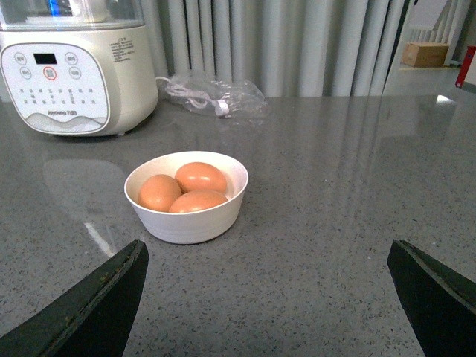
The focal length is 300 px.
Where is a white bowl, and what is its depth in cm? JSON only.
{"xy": [192, 227], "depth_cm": 25.3}
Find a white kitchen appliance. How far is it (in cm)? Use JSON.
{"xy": [76, 59], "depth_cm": 40.7}
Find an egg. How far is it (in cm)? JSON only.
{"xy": [159, 191], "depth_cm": 28.1}
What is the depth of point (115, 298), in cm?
8.1
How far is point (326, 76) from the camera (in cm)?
72.5
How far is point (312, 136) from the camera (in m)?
0.500
